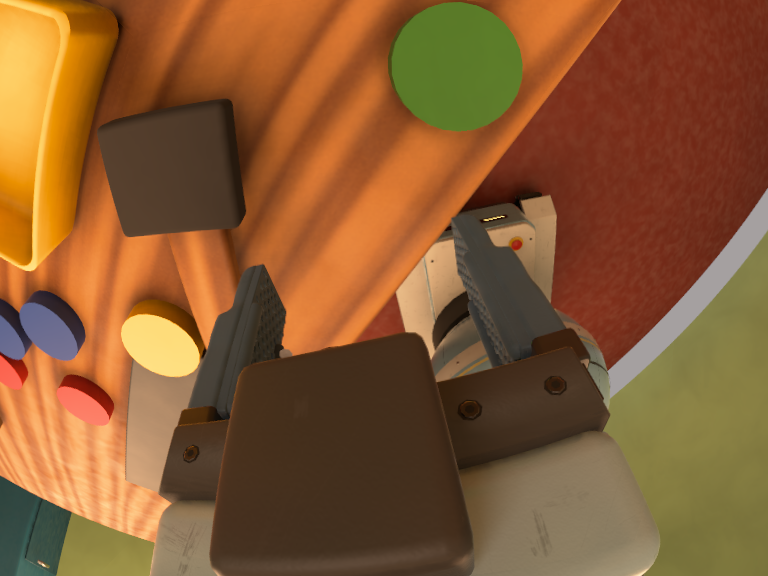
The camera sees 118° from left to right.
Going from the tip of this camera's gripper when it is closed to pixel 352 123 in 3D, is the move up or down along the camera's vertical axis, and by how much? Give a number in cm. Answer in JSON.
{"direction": "up", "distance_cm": 5.9}

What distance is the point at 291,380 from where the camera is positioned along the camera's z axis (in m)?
0.053

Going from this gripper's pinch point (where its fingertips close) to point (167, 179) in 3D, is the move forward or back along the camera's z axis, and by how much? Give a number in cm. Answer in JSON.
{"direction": "back", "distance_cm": 3.9}

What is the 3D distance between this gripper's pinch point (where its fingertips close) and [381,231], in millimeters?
26

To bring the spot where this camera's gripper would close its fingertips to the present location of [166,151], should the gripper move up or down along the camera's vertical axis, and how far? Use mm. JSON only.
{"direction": "up", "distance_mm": 41}

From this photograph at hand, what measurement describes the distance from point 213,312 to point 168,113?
0.104m

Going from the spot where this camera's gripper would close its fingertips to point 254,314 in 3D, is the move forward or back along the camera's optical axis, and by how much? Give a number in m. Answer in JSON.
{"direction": "back", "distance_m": 0.033}

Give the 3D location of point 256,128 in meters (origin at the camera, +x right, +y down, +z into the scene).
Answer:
(-0.053, -0.066, 0.139)

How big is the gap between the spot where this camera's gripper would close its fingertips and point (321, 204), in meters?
0.035

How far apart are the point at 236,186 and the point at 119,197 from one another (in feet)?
0.168

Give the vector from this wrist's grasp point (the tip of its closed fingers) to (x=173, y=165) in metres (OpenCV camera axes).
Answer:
(-0.068, -0.036, -0.041)

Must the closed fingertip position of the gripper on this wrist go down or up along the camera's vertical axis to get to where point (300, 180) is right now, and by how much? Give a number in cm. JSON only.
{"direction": "up", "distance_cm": 3.8}

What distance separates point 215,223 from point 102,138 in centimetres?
5.9

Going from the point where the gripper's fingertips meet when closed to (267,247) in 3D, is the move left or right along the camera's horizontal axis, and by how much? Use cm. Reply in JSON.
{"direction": "left", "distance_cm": 4.7}

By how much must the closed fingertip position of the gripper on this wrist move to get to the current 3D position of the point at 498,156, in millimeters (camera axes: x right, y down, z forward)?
(63, -52, 3)

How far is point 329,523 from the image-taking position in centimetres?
3.5

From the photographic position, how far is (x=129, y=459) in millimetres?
281

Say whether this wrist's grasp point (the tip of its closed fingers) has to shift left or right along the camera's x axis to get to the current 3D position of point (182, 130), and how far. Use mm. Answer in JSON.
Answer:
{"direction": "left", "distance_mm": 62}

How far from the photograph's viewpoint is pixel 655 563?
1240 millimetres

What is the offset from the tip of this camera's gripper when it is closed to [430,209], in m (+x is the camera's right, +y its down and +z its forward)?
(0.031, -0.028, 0.012)
